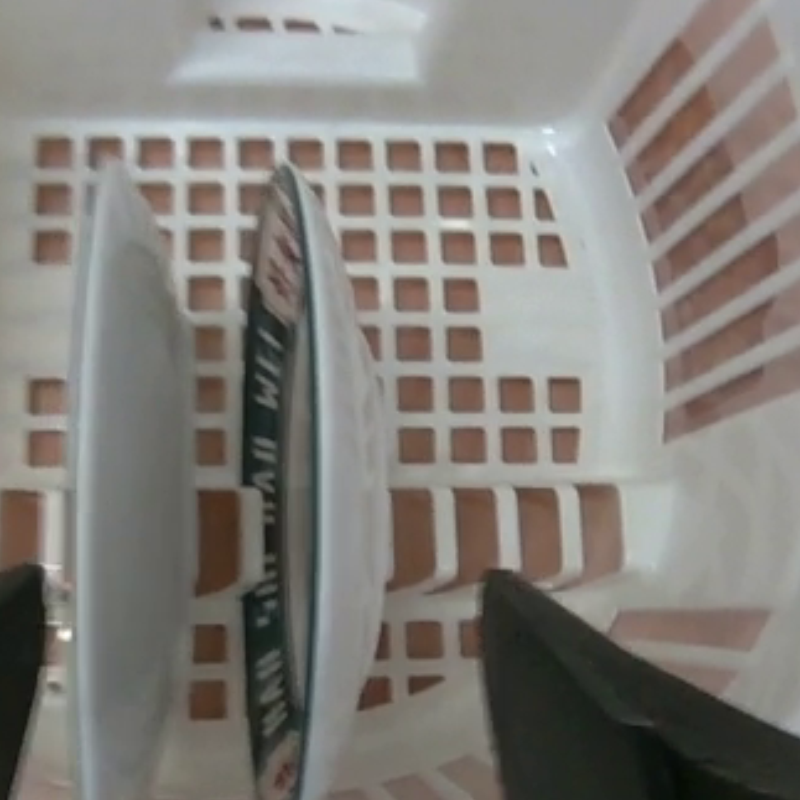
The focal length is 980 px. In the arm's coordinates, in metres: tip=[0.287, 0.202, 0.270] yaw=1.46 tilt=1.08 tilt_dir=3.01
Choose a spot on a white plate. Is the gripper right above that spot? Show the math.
White plate: at (130, 521)
Spot straight below the gripper: (269, 636)
Gap right in the image ~ -0.029 m
Gap up in the image ~ 0.019 m
Image right, in the arm's axes = (cos(yaw), sin(yaw)) = (cos(1.46), sin(1.46)) = (0.111, 0.994)
Image up, in the arm's axes = (-sin(yaw), cos(yaw)) = (-0.994, 0.111)
Move = gap right * image right + gap up * image up = -0.029 * (0.111, 0.994) + 0.019 * (-0.994, 0.111) = (-0.022, -0.027) m
Target = tip + move = (0.287, 0.202) + (-0.022, -0.027) = (0.265, 0.175) m
Length of the move = sqrt((-0.022)**2 + (-0.027)**2) = 0.035 m
Lined up (within 0.02 m)? 0.035 >= 0.02, so no
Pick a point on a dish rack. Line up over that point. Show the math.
Dish rack: at (580, 112)
Spot straight below the gripper: (269, 636)
Gap right in the image ~ 0.133 m
Gap up in the image ~ 0.223 m
Image right, in the arm's axes = (cos(yaw), sin(yaw)) = (cos(1.46), sin(1.46)) = (0.111, 0.994)
Image up, in the arm's axes = (-sin(yaw), cos(yaw)) = (-0.994, 0.111)
Move = gap right * image right + gap up * image up = 0.133 * (0.111, 0.994) + 0.223 * (-0.994, 0.111) = (-0.207, 0.157) m
Target = tip + move = (0.287, 0.202) + (-0.207, 0.157) = (0.080, 0.359) m
Length of the move = sqrt((-0.207)**2 + 0.157**2) = 0.260 m
Lined up already (within 0.02 m)? 0.260 >= 0.02, so no
